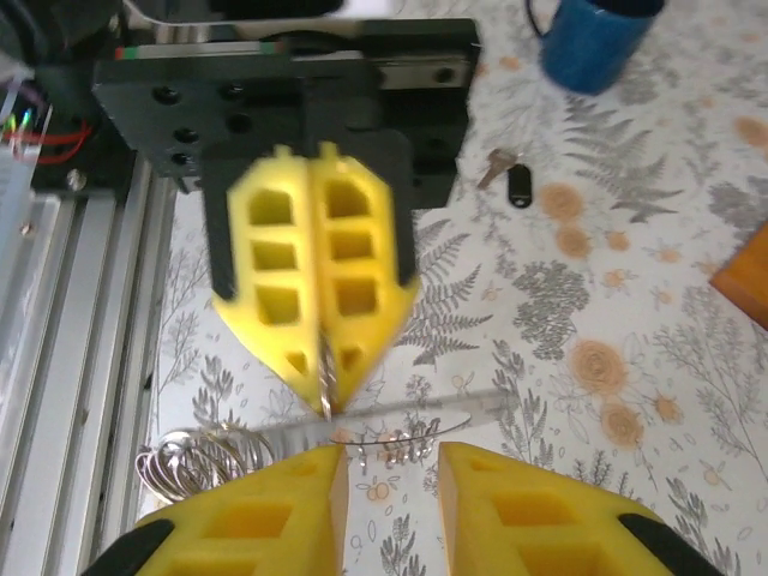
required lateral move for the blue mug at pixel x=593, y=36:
right
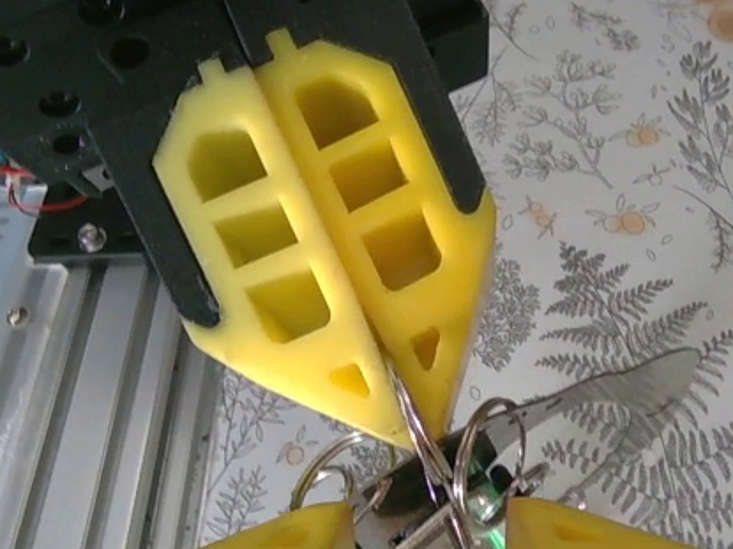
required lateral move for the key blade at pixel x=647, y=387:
right
